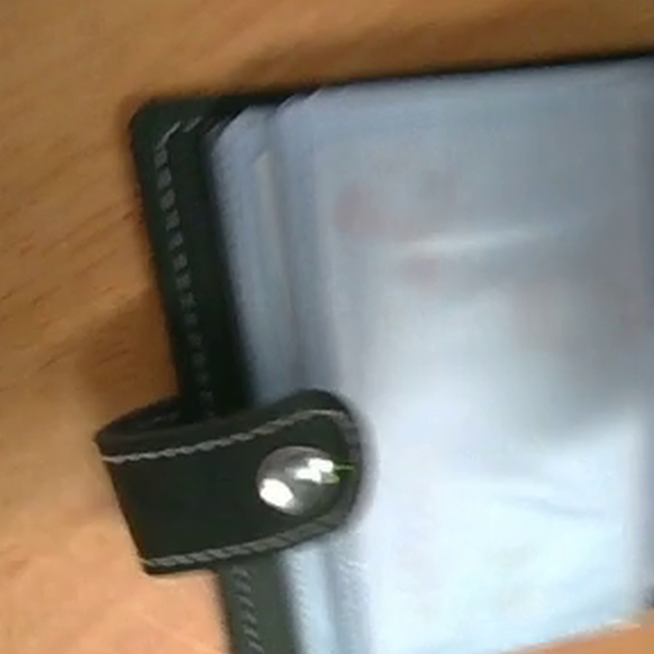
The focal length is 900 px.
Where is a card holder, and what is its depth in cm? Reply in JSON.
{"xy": [424, 470], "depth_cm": 14.0}
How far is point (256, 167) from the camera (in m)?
0.124
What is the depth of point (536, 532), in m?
0.150
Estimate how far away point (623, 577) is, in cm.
15.9
